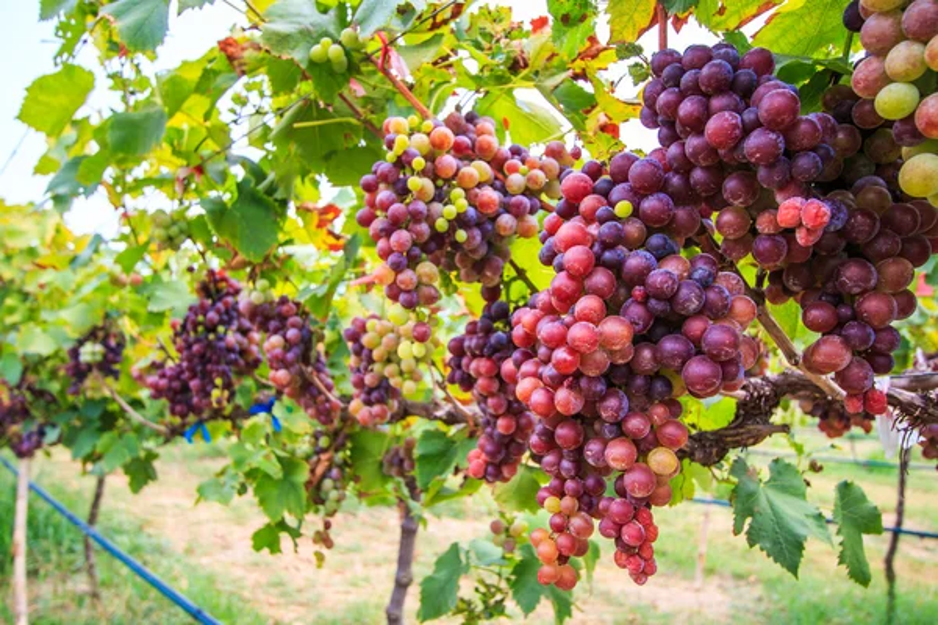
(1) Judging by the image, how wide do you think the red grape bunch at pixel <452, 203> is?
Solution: 14.0 centimetres
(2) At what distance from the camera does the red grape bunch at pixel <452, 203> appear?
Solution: 68.4 centimetres
